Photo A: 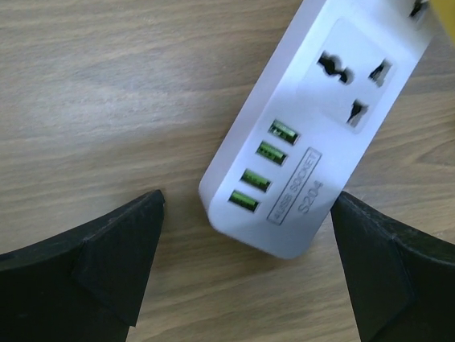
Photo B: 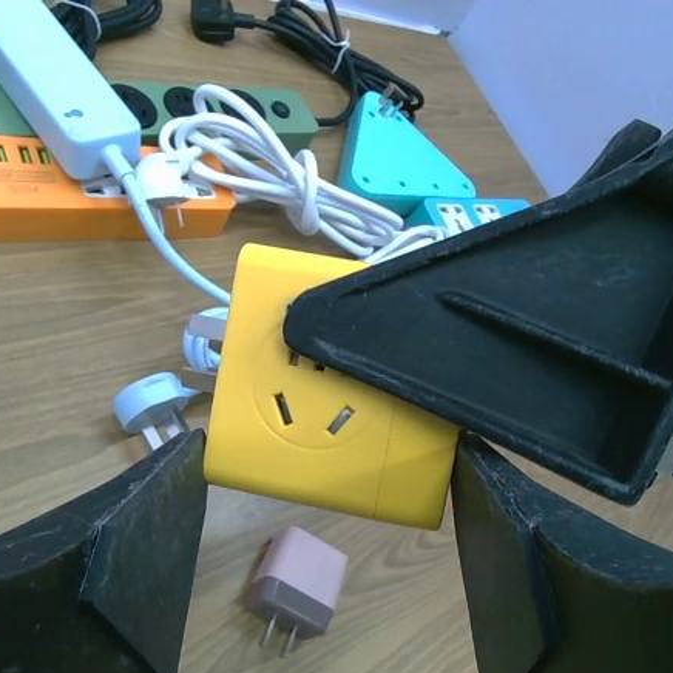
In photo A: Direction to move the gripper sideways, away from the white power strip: left.
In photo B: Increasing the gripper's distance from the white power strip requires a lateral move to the right.
